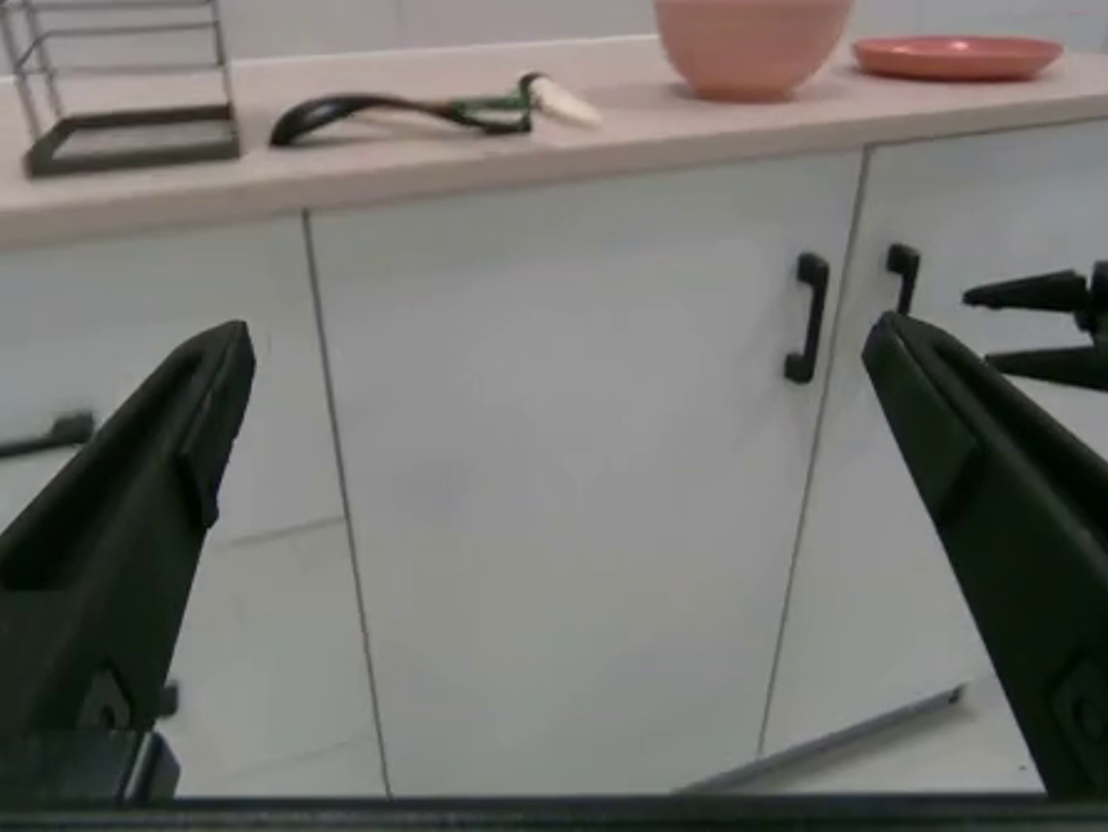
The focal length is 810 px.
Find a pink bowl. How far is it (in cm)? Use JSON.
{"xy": [750, 38], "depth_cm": 57.4}
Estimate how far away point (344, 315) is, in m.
0.498
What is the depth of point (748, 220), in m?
0.570
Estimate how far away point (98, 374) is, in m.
0.467
